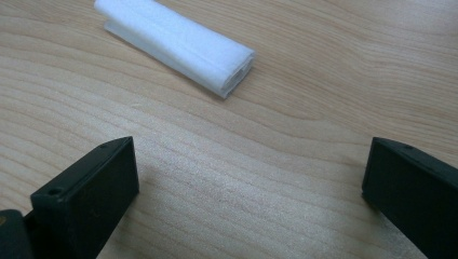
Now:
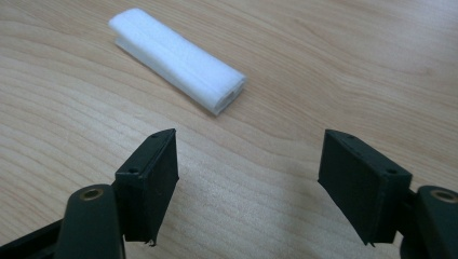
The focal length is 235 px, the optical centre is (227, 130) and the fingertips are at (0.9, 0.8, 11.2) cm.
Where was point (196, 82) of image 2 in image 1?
[198, 61]
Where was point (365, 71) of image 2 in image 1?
[390, 37]
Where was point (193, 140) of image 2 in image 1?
[200, 128]
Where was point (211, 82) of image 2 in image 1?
[215, 60]
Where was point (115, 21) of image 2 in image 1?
[101, 1]
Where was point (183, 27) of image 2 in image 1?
[178, 5]
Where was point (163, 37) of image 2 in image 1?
[157, 14]
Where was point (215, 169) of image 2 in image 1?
[228, 160]
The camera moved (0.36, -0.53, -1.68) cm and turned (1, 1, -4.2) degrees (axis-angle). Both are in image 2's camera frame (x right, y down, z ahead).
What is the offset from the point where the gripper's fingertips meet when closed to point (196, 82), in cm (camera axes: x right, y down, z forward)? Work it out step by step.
Same point in image 1: (198, 61)
Lens distortion: small
Corrected for the turn = (198, 61) rotated by (-1, -1, 4.2) degrees = (199, 63)
Parallax in y = 63 − 82 = -19 px
Pixels from centre = 63 − 130 = -67 px
Depth = (focal length × move down − pixels from centre × move ahead) ÷ parallax = (235 × (-0.53) − (-67) × (-1.68)) ÷ (-19) = (-124.55 − 112.56) ÷ (-19) = -237.11 ÷ (-19) = 12.5 cm
Right of the camera = (x − centre x) × depth ÷ focal length = (196 − 227) × 12.5 ÷ 235 = -1.6 cm
Down from the camera = (y − centre y) × depth ÷ focal length = (82 − 130) × 12.5 ÷ 235 = -2.6 cm
From the fingertips = (right, down, depth) − fingertips = (-1.6, -2.6, 12.5) − (0.9, 0.8, 11.2) = (-2.5, -3.4, 1.3) cm
Between the fingers? no
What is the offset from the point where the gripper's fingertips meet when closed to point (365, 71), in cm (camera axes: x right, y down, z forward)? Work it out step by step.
Same point in image 1: (390, 37)
Lens distortion: small
Corrected for the turn = (390, 37) rotated by (-1, -1, 4.2) degrees = (389, 55)
Parallax in x = 389 − 365 = 24 px
Pixels from centre = 389 − 227 = 162 px
Depth = (focal length × move right − pixels from centre × move ahead) ÷ parallax = (235 × 0.36 − 162 × (-1.68)) ÷ 24 = (84.6 − (-272.16)) ÷ 24 = 356.76 ÷ 24 = 14.9 cm
Right of the camera = (x − centre x) × depth ÷ focal length = (365 − 227) × 14.9 ÷ 235 = 8.7 cm
Down from the camera = (y − centre y) × depth ÷ focal length = (71 − 130) × 14.9 ÷ 235 = -3.7 cm
From the fingertips = (right, down, depth) − fingertips = (8.7, -3.7, 14.9) − (0.9, 0.8, 11.2) = (7.8, -4.5, 3.7) cm
Between the fingers? no
